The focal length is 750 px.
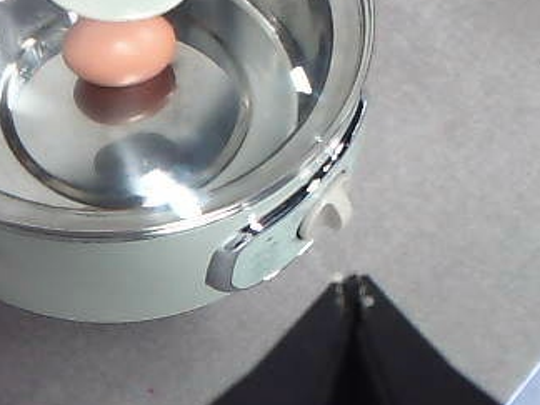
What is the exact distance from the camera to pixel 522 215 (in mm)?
488

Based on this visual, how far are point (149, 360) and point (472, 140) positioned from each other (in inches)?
9.92

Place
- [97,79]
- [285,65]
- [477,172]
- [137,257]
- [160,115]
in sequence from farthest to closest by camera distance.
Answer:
1. [477,172]
2. [285,65]
3. [160,115]
4. [97,79]
5. [137,257]

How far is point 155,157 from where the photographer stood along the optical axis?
0.40 m

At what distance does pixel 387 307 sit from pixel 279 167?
0.22 metres

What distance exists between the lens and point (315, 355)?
10.1 cm

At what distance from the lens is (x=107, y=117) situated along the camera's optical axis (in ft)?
1.30

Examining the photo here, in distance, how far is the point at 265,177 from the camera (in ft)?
1.09

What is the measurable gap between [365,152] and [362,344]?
1.308ft

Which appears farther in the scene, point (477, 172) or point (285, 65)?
point (477, 172)

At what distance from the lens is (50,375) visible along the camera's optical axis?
42.4 centimetres

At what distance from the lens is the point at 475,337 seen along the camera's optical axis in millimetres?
453

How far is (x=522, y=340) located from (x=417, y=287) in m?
0.07

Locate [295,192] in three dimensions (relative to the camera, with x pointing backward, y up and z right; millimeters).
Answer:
(-347, 5, 12)

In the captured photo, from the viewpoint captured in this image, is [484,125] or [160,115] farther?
[484,125]

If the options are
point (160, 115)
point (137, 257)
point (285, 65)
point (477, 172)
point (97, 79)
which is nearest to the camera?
point (137, 257)

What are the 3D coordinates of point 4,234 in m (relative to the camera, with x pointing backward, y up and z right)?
(-0.312, -0.012, -0.103)

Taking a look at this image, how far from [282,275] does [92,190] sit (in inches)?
4.96

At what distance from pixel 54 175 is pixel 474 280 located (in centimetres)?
25.4

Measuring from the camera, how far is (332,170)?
0.36 metres

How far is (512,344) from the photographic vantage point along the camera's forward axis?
17.86 inches

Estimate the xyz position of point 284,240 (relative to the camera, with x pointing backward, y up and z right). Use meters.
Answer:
(-0.374, -0.019, 0.007)

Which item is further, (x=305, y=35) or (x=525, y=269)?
(x=525, y=269)
